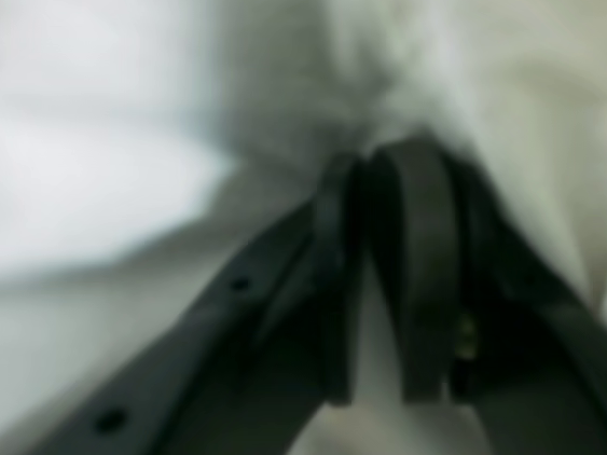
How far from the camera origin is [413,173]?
93mm

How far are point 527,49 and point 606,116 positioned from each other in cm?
2.2

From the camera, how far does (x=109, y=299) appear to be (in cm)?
12.1

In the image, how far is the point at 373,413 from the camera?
0.364 feet

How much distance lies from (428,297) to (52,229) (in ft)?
0.237

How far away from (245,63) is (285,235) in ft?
0.127

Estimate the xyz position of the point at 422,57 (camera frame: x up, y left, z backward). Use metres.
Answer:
(0.032, -0.022, -0.107)

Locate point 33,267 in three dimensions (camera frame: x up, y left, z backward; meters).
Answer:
(-0.008, 0.049, -0.119)

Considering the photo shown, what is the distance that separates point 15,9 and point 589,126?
111mm

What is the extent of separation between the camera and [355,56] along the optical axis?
11.1 cm

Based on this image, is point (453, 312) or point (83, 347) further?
point (83, 347)

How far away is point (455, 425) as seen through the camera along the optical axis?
0.360 ft

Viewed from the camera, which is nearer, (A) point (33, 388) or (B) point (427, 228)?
(B) point (427, 228)

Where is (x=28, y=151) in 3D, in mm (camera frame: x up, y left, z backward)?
(14, 49, -116)

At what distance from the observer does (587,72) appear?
11.1 centimetres

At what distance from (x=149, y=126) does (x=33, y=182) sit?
0.075 feet

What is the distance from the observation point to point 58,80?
0.115m

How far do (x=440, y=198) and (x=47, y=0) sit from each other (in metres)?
0.081

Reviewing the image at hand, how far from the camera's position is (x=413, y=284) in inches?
3.47

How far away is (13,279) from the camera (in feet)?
0.393
